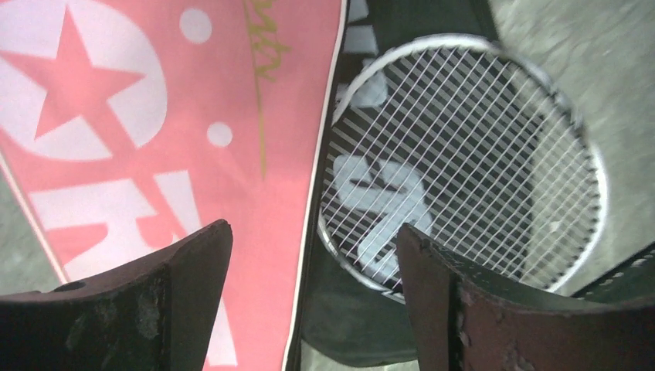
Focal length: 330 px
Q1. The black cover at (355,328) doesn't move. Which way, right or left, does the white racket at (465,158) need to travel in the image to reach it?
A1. left

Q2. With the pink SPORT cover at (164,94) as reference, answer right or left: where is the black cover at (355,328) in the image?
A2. right

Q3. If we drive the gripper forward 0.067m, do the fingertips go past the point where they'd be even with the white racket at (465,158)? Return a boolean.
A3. false

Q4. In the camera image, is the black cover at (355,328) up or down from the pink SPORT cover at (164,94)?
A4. down

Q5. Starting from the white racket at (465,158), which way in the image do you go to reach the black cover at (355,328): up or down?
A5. down

